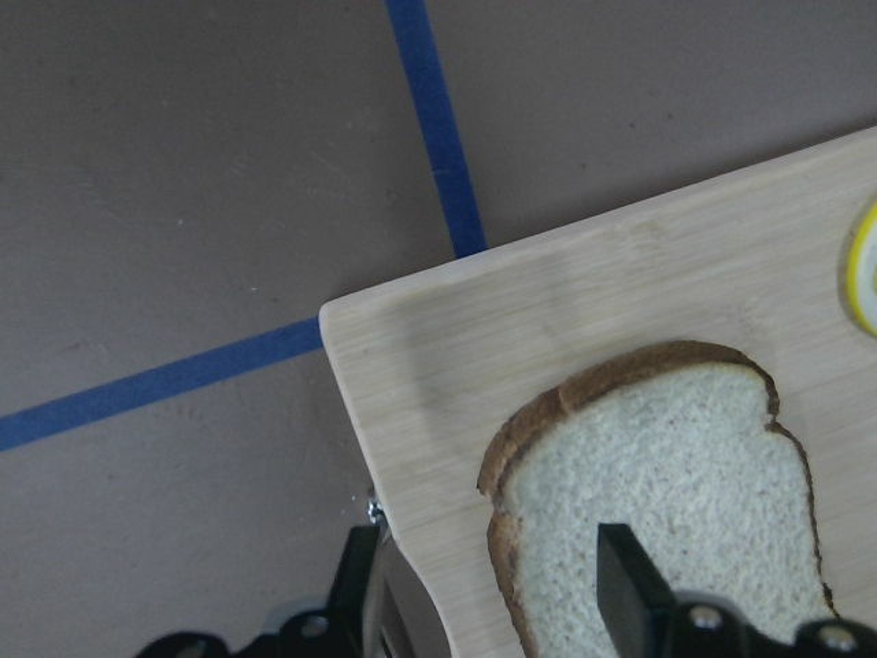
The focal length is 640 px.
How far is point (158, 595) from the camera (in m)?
0.21
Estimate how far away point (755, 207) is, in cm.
18.5
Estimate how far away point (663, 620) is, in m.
0.11
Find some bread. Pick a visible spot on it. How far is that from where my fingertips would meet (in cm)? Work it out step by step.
Where the fingertips would meet: pixel (488, 558), depth: about 16.0 cm
Bread: pixel (662, 442), depth: about 18.9 cm
Ahead = object depth - fingertip depth = 18.9 - 16.0 = 2.9 cm
Right of the fingertips: about 5.4 cm
Down from the fingertips: about -2.4 cm
Distance = sqrt(ahead^2 + right^2 + down^2) = sqrt(2.9^2 + 5.4^2 + (-2.4)^2) = 6.6 cm
